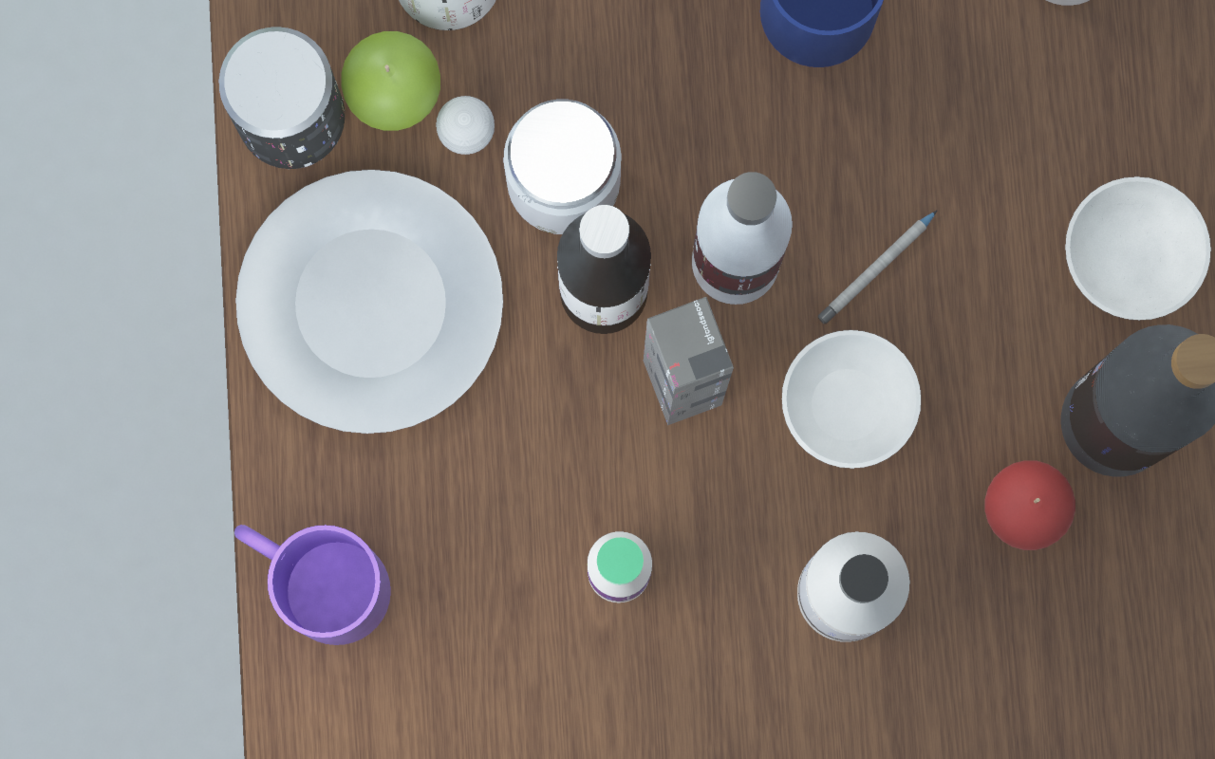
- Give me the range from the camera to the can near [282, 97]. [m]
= 2.01
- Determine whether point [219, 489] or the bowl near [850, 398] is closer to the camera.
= bowl near [850, 398]
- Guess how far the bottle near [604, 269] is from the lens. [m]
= 1.93
